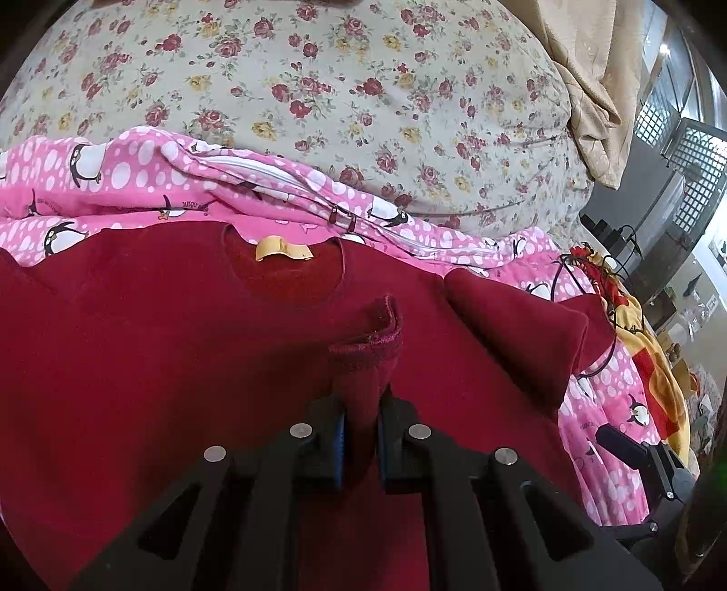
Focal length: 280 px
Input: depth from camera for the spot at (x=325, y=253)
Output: 0.235 metres.
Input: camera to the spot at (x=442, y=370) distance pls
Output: 0.178 metres.
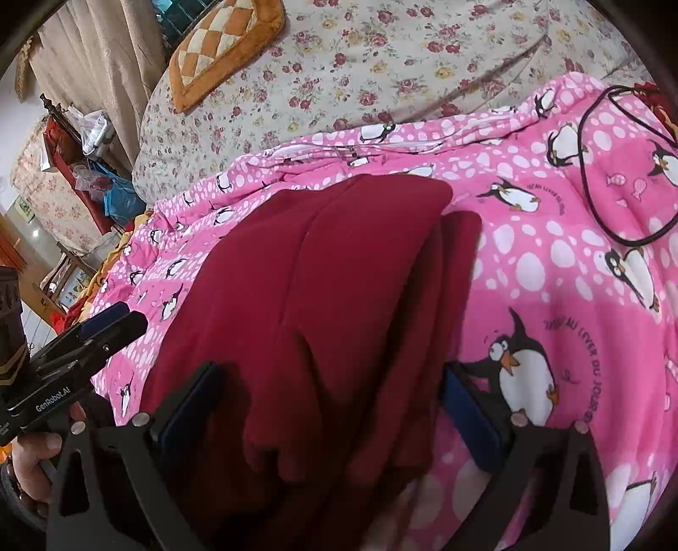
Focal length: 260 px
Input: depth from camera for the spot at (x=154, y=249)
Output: 0.629 metres.
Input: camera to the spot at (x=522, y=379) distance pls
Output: 0.076 metres.
